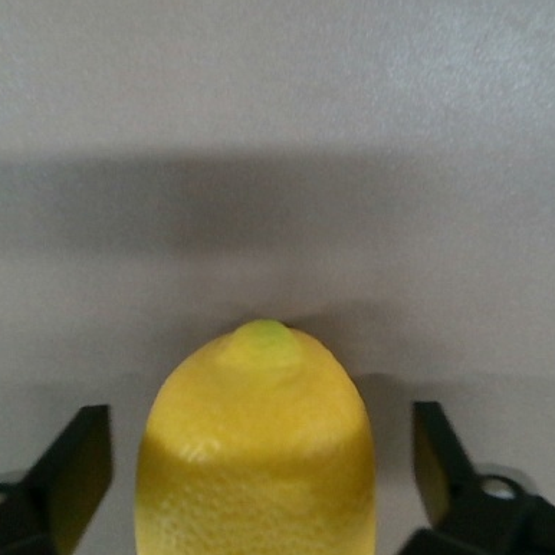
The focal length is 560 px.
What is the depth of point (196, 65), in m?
0.16
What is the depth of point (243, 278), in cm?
16.7
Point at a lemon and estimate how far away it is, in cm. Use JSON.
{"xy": [258, 453], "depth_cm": 12.4}
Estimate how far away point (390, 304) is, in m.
0.16
